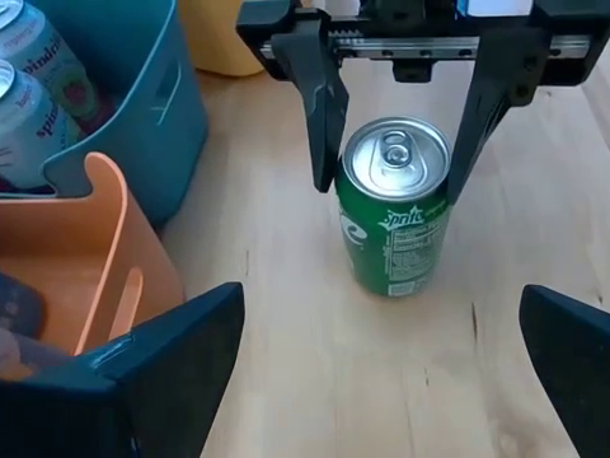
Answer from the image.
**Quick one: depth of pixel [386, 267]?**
24.7 centimeters

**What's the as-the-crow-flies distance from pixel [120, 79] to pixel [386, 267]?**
32.5 centimeters

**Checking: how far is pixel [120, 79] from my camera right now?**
40.8 centimeters

